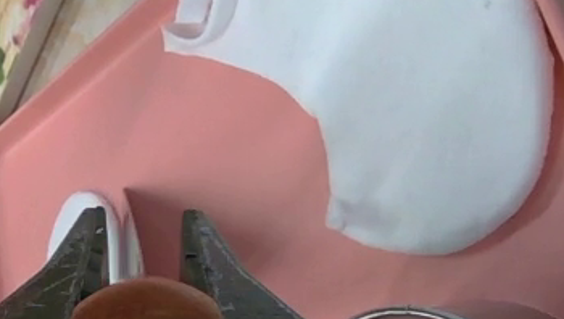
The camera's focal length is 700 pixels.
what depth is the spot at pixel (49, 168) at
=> 0.332 metres
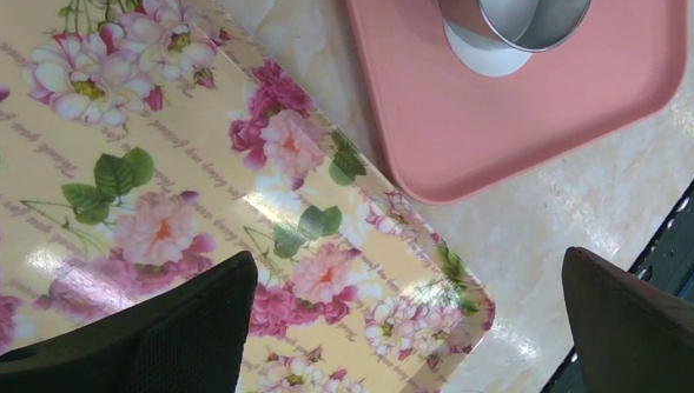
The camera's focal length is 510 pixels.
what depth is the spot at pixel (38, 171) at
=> 0.209 metres
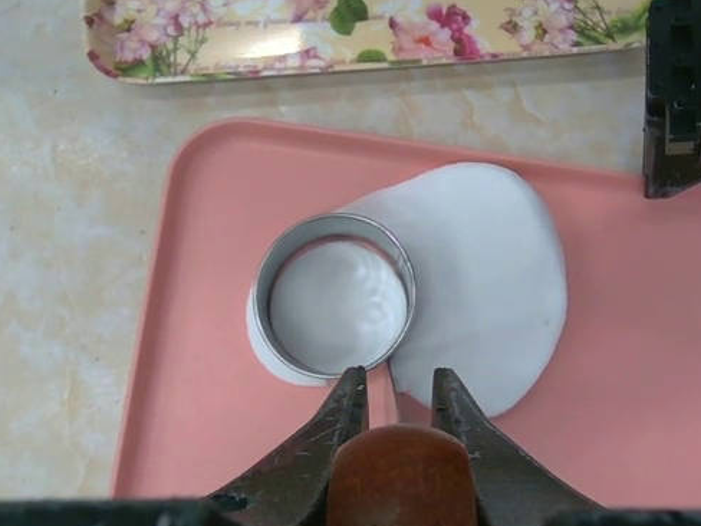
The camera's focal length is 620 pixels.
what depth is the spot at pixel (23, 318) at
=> 0.302 metres
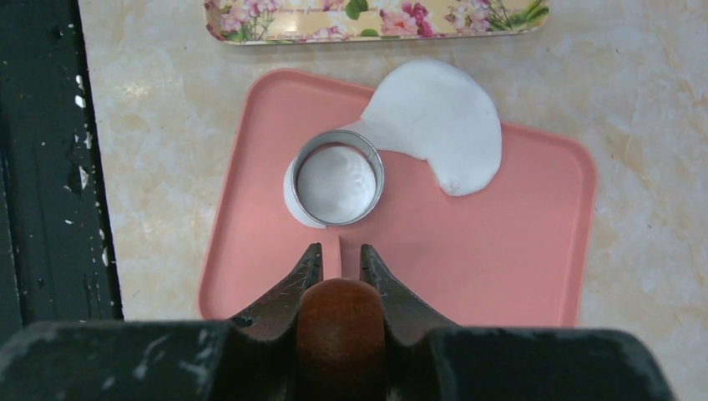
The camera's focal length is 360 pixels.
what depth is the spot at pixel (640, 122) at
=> 0.335 metres
